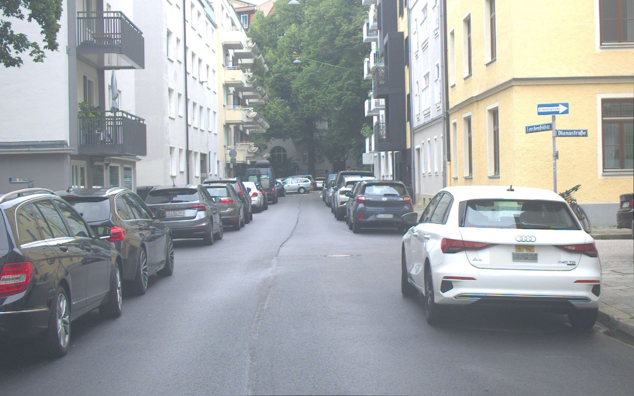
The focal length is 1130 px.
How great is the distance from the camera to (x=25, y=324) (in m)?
8.94

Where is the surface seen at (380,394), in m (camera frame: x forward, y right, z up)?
(8.02, 0.47, -1.41)

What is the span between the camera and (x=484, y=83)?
3583 centimetres

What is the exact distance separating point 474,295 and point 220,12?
6659cm

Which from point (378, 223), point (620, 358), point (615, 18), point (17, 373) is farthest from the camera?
point (615, 18)

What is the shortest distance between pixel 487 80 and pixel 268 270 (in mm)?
19377

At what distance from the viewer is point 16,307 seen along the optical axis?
29.3 ft

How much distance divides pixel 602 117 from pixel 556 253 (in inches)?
759

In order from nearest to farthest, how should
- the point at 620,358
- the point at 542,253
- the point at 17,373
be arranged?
1. the point at 17,373
2. the point at 620,358
3. the point at 542,253

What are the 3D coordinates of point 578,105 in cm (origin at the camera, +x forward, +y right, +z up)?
(2710, 632, 210)

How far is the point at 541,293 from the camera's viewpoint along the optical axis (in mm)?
10920

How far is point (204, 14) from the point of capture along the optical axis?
66.0m

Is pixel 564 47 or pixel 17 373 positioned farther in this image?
pixel 564 47

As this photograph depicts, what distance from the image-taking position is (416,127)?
58.7 meters

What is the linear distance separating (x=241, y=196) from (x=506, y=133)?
8124 millimetres

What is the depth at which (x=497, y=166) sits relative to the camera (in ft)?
110

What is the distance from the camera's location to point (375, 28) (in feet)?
256

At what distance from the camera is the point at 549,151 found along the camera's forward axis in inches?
1160

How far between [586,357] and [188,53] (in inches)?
2002

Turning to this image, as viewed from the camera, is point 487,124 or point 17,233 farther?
point 487,124

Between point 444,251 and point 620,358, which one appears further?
point 444,251

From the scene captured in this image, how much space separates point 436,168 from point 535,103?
21.0 meters

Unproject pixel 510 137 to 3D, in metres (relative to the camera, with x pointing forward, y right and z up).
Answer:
(31.51, 5.46, 1.56)
